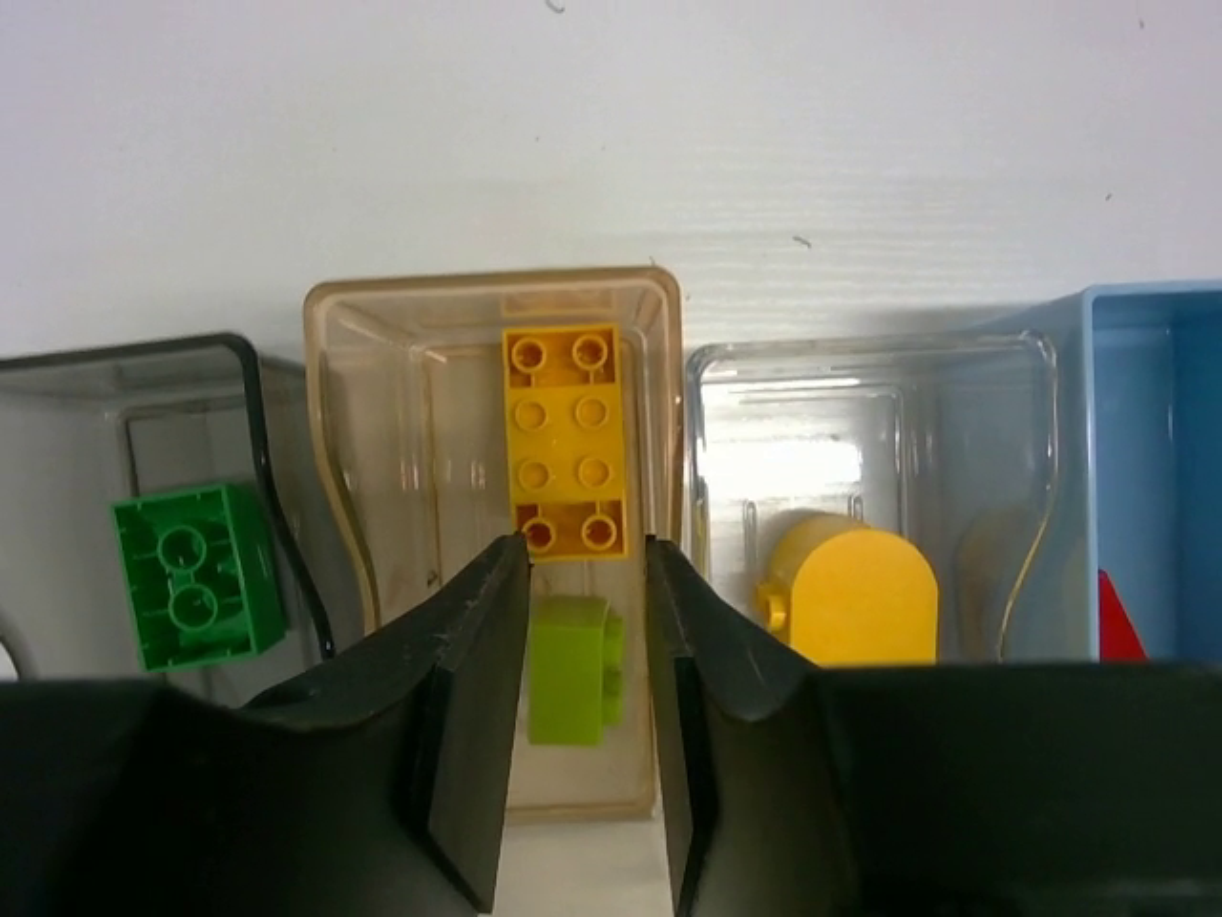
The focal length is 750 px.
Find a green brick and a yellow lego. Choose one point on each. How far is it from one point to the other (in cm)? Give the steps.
Green brick: pixel (193, 545), depth: about 20.5 cm
Yellow lego: pixel (562, 371), depth: about 19.7 cm
Difference in the image plane: about 11.2 cm
Depth difference = 20.5 - 19.7 = 0.8 cm
Straight-line distance = sqrt(difference in the image plane^2 + depth difference^2) = sqrt(11.2^2 + 0.8^2) = 11.2 cm
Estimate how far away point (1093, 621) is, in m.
0.153
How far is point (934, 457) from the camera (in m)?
0.223
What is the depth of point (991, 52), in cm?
22.1
